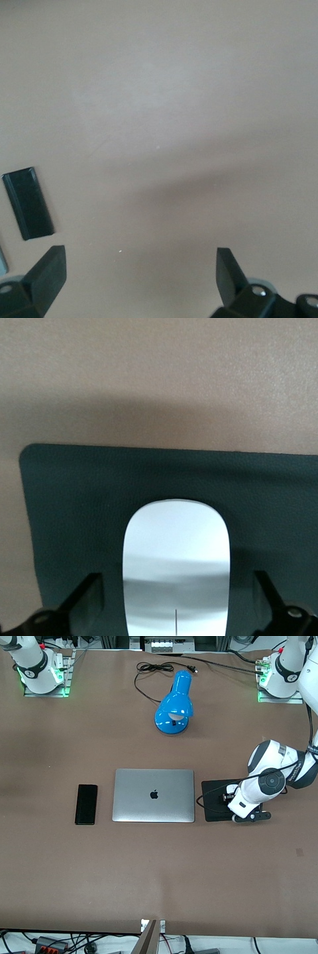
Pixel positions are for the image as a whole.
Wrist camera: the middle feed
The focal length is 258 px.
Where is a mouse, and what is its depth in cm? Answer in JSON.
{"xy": [177, 570], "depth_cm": 14.6}
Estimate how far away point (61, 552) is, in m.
0.156
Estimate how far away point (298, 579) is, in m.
0.162
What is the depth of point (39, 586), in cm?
16.4
